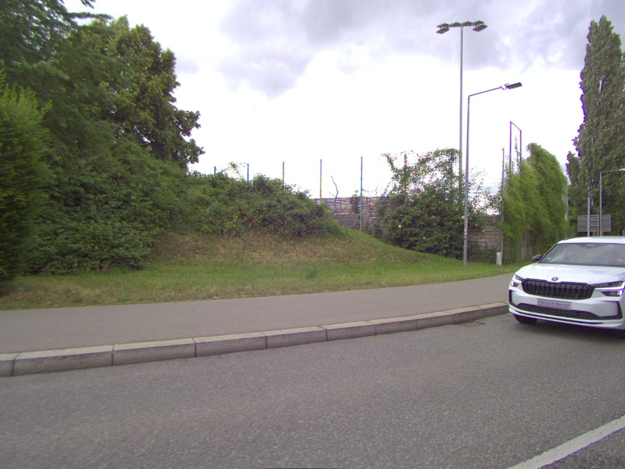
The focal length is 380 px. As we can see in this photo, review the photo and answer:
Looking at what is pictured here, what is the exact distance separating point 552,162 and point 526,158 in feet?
11.3

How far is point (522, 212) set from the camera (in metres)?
24.5

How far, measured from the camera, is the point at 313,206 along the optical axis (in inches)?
811

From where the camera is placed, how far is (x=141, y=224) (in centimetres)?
1498

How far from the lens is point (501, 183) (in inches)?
814

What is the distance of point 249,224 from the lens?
60.2 feet

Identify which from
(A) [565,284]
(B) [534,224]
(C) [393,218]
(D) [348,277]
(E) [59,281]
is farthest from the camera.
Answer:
(B) [534,224]

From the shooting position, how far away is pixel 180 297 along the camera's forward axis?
7.65 metres

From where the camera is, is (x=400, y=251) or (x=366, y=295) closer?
(x=366, y=295)

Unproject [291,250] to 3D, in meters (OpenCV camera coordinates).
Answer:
(-0.95, 0.72, 17.50)

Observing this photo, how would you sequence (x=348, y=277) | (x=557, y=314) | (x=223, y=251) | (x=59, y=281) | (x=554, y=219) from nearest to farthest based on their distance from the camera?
(x=557, y=314), (x=59, y=281), (x=348, y=277), (x=223, y=251), (x=554, y=219)

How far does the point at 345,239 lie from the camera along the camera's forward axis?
1928 cm

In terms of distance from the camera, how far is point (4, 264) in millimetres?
7818

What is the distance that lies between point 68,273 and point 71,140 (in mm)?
7078

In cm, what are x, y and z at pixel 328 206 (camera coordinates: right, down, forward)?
(96, -162, 2366)

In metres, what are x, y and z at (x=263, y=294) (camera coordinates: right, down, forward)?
(-1.05, 1.25, 8.24)

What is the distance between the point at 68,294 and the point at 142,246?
603 cm

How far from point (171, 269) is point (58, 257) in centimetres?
328

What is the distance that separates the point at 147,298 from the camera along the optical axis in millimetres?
7337

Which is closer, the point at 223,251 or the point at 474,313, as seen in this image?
the point at 474,313

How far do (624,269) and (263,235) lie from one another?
13.8 m

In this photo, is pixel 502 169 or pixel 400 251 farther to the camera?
pixel 502 169

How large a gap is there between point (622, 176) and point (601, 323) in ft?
176
